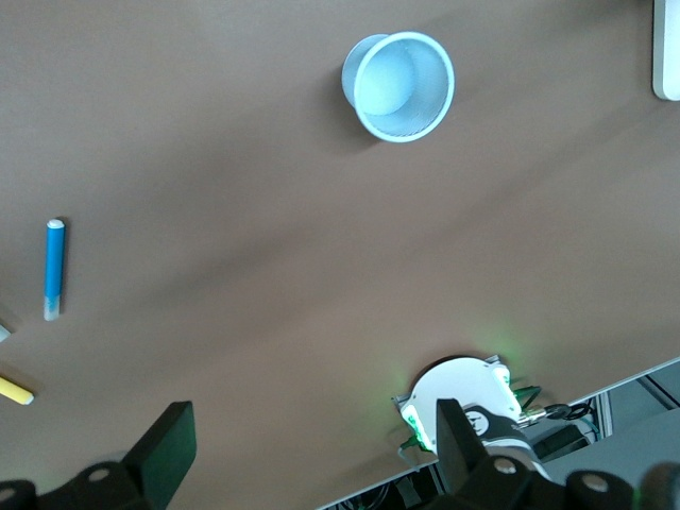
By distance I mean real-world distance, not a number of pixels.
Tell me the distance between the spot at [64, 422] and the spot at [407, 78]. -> 65.5 cm.
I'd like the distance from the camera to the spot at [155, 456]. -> 11.8 cm.
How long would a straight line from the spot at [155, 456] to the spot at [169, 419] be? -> 1.6 cm.
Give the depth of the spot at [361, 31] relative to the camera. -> 41.3 cm.
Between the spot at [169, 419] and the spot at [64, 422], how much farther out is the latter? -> 45.5 cm.
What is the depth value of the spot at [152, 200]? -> 45.9 cm.
